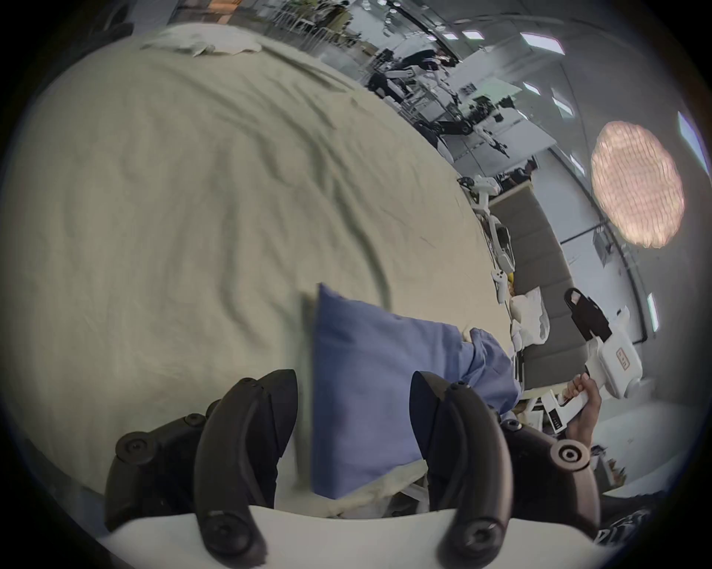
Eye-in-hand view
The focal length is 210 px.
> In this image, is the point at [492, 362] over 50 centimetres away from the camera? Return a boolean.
false
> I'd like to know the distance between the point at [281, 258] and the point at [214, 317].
Somewhere around 7.0 centimetres.
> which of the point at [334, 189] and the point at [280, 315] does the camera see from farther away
the point at [334, 189]
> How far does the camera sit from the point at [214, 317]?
Somewhere near 11.3 centimetres.
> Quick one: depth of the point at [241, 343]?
It's 12.0 centimetres away.
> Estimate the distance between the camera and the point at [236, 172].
Roughly 15.3 centimetres.
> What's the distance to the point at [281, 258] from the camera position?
Looks like 16.0 centimetres.
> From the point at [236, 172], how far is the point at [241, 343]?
Somewhere around 14.8 centimetres.
